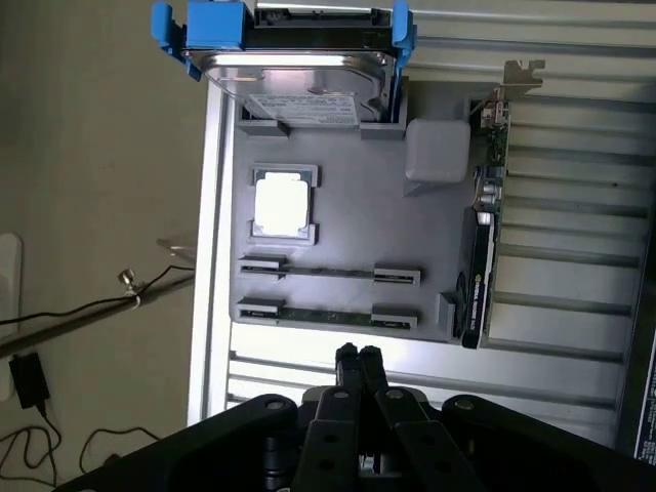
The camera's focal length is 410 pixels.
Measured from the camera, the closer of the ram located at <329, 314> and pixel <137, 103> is the ram located at <329, 314>.
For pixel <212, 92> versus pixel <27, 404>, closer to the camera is pixel <212, 92>.
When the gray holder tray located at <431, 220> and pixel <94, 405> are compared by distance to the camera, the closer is the gray holder tray located at <431, 220>.
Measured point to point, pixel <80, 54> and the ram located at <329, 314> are 54.3 inches apart.
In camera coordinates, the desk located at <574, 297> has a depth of 12.7 inches.
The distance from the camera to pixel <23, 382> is 51.4 inches.
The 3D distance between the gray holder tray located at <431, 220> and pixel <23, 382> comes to 60.2 inches.
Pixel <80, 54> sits 49.4 inches from the camera.
